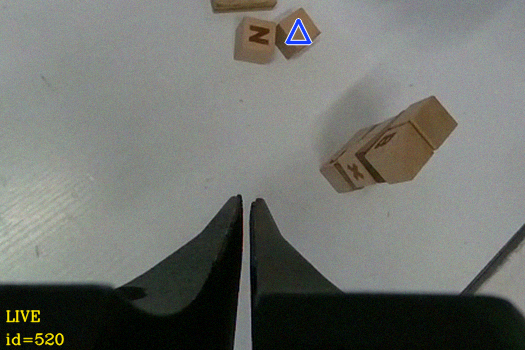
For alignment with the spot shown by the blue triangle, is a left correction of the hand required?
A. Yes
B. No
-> B
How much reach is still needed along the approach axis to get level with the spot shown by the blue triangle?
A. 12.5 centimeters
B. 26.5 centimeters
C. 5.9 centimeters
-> B
